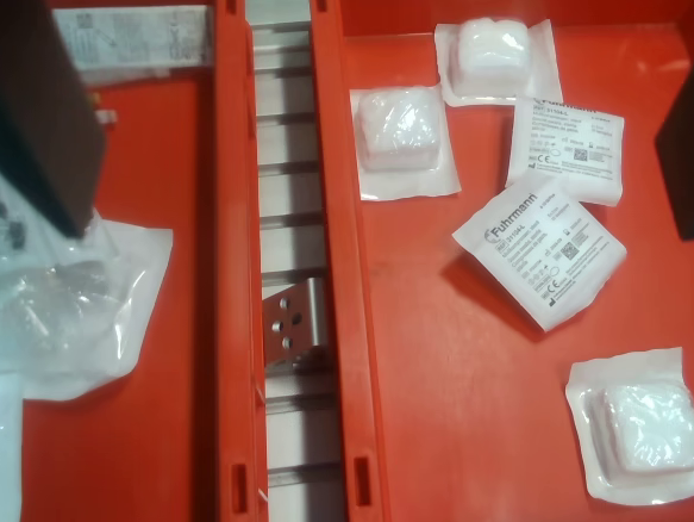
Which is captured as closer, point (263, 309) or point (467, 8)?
point (263, 309)

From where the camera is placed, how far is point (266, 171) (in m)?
0.492

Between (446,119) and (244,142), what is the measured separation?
0.527 ft

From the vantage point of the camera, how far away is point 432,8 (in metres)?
0.513

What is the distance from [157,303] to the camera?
447 millimetres

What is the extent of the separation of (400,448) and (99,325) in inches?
7.34

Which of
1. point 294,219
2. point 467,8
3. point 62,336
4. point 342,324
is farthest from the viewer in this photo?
point 467,8

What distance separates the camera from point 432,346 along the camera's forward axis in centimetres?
43.9

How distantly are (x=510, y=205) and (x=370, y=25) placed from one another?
0.181m

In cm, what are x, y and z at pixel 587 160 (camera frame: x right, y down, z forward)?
(15.2, -6.4, 45.8)

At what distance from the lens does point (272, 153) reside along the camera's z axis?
0.494m

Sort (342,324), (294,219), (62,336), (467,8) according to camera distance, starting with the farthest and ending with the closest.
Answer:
(467,8), (294,219), (62,336), (342,324)

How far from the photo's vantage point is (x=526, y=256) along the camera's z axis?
16.86 inches

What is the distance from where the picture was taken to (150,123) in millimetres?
500

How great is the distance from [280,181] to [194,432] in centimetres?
17.0

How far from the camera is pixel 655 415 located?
39.5 centimetres

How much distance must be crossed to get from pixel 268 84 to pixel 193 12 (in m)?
0.068

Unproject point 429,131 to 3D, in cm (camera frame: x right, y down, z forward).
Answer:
(5.3, -8.4, 47.0)

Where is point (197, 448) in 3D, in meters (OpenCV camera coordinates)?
(-0.084, 0.105, 0.412)

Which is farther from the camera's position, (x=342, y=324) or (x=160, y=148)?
(x=160, y=148)

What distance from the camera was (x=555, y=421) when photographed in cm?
42.2

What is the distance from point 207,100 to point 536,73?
0.232 meters

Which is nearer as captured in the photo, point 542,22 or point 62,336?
point 62,336
